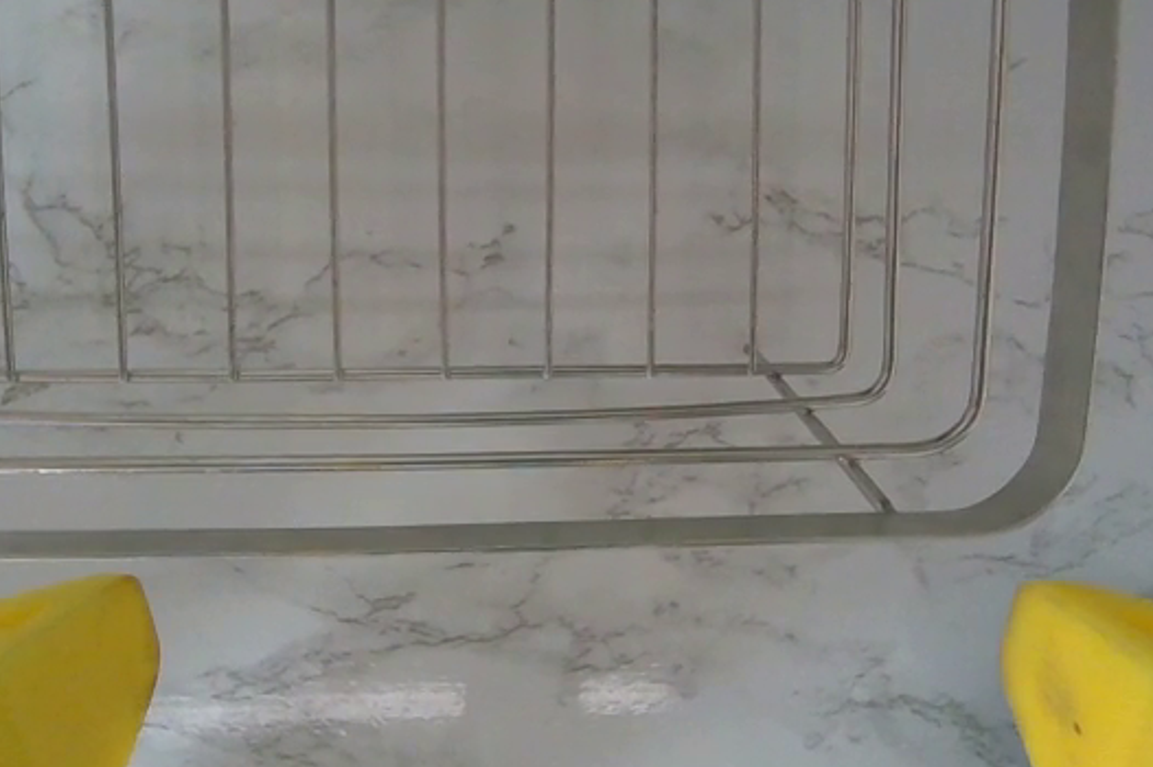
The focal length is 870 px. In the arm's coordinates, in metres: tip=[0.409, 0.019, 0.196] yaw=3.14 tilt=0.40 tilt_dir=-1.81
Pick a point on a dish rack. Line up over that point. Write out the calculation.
Dish rack: at (1057, 307)
Going straight down, the gripper lands at: (526, 379)
Gap right in the image ≈ 0.108 m
Gap up in the image ≈ 0.029 m
Image right, in the arm's axes = (cos(yaw), sin(yaw)) = (cos(3.14), sin(3.14)) = (-1.000, 0.002)
Image up, in the arm's axes = (-sin(yaw), cos(yaw)) = (-0.002, -1.000)
Move = gap right × image right + gap up × image up = 0.108 × (-1.000, 0.002) + 0.029 × (-0.002, -1.000) = (-0.108, -0.029) m
Target = tip + move = (0.409, 0.019) + (-0.108, -0.029) = (0.301, -0.010) m
Distance to move = √((-0.108)² + (-0.029)²) = 0.112 m
Lined up to begin with (within 0.02 m)? 0.112 ≥ 0.02, so no
